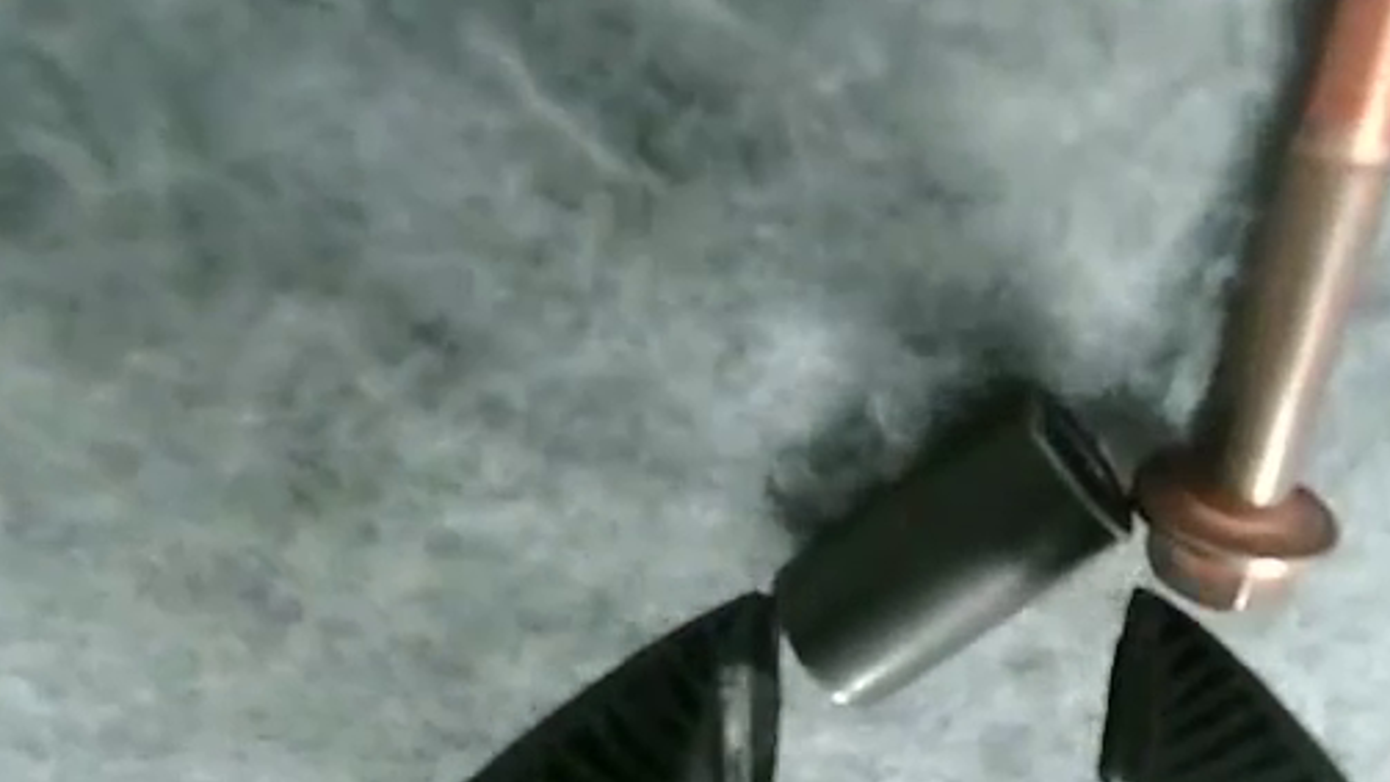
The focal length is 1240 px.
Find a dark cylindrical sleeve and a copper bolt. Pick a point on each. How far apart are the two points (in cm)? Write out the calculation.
Dark cylindrical sleeve: at (949, 540), depth ≈ 12.3 cm
Copper bolt: at (1322, 208), depth ≈ 11.0 cm
Offset across the image ≈ 4.4 cm
Depth offset = 12.3 − 11.0 = 1.3 cm
Distance = √(offset across the image² + depth offset²) = √(4.4² + 1.3²) = 4.6 cm
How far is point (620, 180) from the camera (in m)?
0.112
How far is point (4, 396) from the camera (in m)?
0.121
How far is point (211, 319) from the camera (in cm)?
11.8
